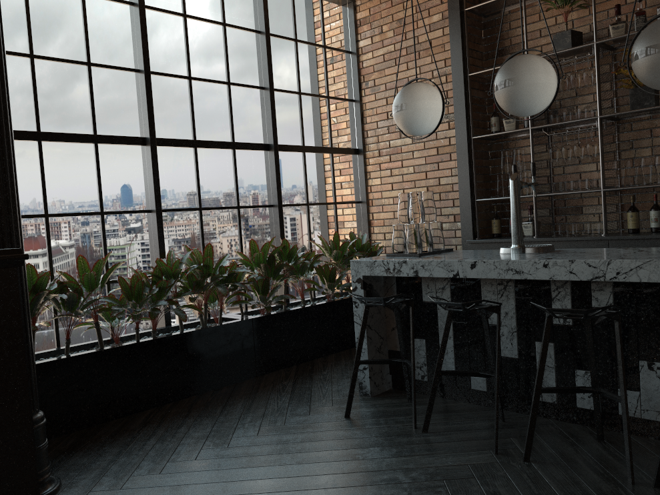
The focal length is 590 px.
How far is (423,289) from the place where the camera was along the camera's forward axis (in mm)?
3745

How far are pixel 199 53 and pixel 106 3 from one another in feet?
2.68

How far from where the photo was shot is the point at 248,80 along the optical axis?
5284 mm

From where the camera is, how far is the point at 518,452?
9.29ft

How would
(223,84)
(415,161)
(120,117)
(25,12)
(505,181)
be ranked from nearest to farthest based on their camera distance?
(25,12), (120,117), (223,84), (505,181), (415,161)

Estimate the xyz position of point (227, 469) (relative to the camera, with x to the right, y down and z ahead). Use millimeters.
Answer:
(-495, 1077, 2874)

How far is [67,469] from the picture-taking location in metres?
3.01

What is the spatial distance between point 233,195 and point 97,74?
144 centimetres

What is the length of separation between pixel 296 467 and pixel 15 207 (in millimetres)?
1775

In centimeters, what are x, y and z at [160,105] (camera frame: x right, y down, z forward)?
(-133, -112, 466)

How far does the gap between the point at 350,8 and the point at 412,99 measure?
301cm

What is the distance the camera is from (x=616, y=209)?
4.92 meters

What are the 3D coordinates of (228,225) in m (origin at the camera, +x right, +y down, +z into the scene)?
(-0.87, -0.19, 5.11)

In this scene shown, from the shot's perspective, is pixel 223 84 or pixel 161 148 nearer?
pixel 161 148

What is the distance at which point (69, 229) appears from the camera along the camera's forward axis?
4145mm

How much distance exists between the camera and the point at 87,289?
12.3ft

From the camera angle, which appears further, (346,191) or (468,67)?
(346,191)

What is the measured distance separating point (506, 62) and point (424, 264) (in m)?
1.22

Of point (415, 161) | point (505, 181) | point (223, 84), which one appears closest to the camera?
point (223, 84)

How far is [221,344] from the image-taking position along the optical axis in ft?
14.2

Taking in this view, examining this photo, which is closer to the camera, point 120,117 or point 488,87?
point 120,117

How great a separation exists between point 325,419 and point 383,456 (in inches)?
25.7

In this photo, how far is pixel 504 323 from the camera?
3.37 metres
